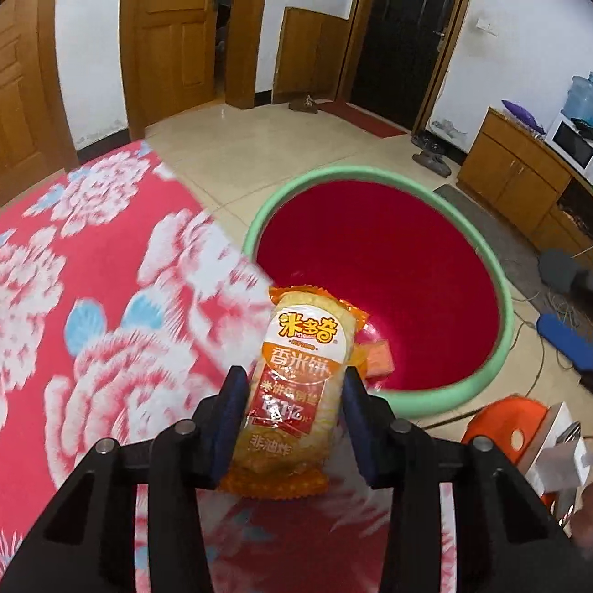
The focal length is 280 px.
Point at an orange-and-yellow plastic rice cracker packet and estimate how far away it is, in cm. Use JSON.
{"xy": [298, 392], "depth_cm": 10.1}
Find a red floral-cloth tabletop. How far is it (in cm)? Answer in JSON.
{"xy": [86, 283], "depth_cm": 14.9}
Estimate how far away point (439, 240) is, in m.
0.285
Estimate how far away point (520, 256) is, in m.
1.165
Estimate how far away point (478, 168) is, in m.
1.248
